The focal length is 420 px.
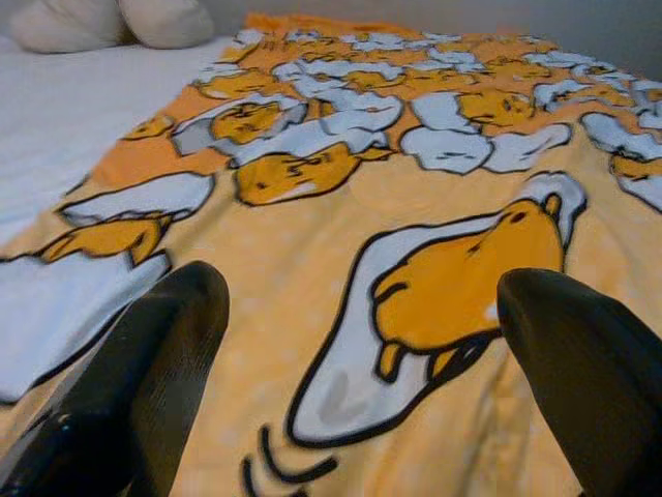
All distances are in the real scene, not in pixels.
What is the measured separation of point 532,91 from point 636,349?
695 millimetres

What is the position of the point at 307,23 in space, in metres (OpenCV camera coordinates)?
(-0.055, -0.587, 1.100)

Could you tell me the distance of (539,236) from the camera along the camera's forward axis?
0.28 m

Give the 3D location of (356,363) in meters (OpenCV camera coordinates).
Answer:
(0.015, 0.066, 0.237)

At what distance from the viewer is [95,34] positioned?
1.02 m

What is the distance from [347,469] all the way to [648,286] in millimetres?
218

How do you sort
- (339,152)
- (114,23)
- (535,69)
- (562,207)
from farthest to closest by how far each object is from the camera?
(114,23) → (535,69) → (339,152) → (562,207)

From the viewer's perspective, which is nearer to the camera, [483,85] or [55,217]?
[55,217]

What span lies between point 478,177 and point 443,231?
0.11 metres

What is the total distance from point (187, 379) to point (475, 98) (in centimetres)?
63.5

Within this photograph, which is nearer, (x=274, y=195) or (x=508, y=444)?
(x=508, y=444)

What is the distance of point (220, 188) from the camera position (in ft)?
1.32

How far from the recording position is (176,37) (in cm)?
99.8

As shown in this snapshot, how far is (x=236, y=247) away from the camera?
321mm

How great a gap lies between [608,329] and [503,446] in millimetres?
165

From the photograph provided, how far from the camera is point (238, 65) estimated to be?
2.728 feet

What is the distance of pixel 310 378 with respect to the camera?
23.1cm

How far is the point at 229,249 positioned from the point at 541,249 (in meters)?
0.22

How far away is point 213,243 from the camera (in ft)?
1.07

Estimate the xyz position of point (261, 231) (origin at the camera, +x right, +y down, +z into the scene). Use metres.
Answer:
(-0.054, -0.012, 0.338)

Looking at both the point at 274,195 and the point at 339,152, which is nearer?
the point at 274,195

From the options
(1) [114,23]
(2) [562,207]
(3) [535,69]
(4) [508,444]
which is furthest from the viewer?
(1) [114,23]

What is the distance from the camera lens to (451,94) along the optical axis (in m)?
0.63
